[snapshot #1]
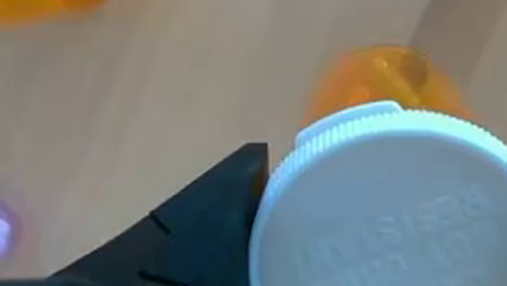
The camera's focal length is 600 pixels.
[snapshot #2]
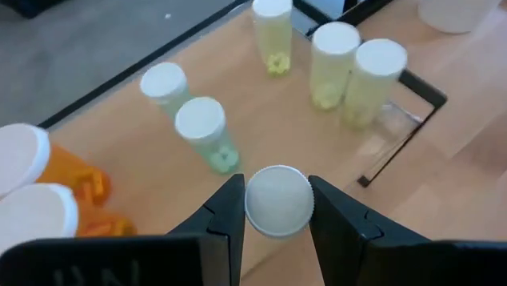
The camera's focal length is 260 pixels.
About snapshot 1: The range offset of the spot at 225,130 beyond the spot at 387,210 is 4.6 inches.
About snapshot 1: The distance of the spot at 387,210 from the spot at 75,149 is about 6.3 inches.
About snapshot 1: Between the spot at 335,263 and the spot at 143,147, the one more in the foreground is the spot at 335,263.
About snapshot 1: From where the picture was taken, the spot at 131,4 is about 7.9 inches away.
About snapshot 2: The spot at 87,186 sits 7.6 inches from the camera.
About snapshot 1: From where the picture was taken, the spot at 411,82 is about 5.6 inches away.
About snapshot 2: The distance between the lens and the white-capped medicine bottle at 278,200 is 3.8 inches.
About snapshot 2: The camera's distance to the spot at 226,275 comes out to 2.6 inches.
